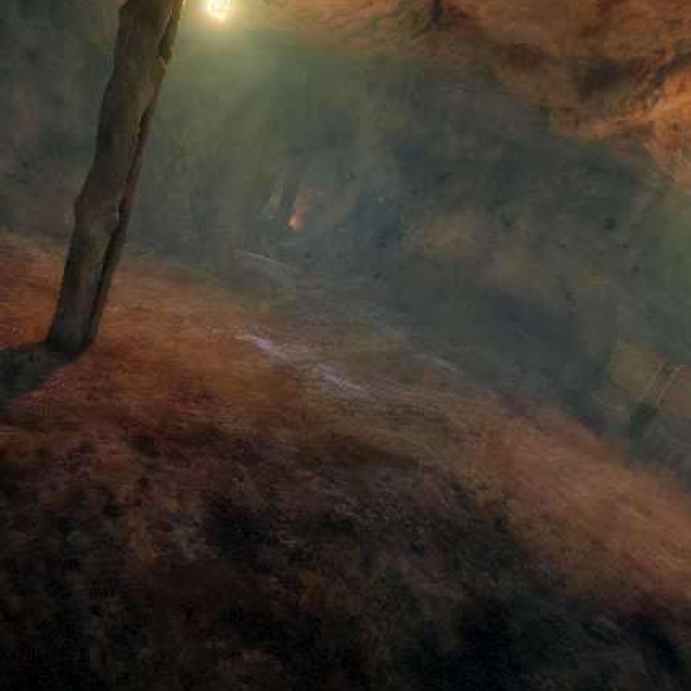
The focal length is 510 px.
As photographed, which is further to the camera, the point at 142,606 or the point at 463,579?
the point at 463,579

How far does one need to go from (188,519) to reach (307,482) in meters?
1.25

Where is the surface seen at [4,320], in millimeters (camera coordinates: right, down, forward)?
(-3465, -253, 4889)

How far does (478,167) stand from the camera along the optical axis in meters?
14.1

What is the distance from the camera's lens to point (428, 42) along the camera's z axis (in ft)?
26.5

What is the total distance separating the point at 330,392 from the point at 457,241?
31.1ft

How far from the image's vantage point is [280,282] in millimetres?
12211

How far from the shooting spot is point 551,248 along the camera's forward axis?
15117mm

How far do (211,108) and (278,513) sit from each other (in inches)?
445

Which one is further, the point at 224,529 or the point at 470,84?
the point at 470,84

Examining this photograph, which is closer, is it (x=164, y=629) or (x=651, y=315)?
(x=164, y=629)

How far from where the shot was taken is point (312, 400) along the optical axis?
5.97m

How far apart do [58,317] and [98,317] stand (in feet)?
1.59

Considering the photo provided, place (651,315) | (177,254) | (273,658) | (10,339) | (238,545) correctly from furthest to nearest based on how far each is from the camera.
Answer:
(651,315) → (177,254) → (10,339) → (238,545) → (273,658)

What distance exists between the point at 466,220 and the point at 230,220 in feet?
21.8

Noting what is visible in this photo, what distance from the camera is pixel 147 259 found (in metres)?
9.15

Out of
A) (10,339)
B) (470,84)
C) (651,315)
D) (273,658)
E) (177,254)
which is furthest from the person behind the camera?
(651,315)

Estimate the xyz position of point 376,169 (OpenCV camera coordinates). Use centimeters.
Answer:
(133, -801, 2353)

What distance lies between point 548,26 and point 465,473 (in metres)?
5.53

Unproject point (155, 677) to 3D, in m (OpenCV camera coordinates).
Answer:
(-0.85, 1.48, 2.23)

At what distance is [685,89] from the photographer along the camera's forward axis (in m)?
6.56

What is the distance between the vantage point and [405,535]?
4.20m

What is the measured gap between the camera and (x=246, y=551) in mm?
3301
